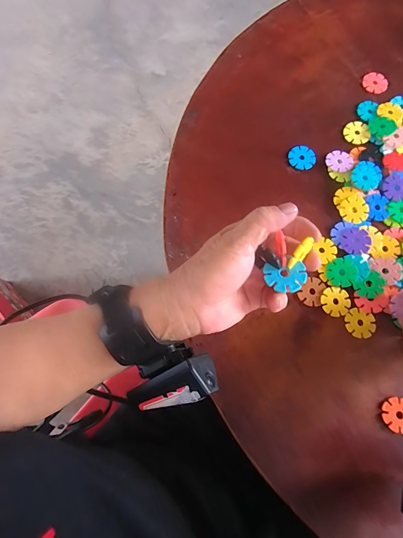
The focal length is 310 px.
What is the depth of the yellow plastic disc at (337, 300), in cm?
32.9
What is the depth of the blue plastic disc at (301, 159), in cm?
37.9
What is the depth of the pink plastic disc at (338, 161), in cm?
37.7
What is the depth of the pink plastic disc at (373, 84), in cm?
41.3
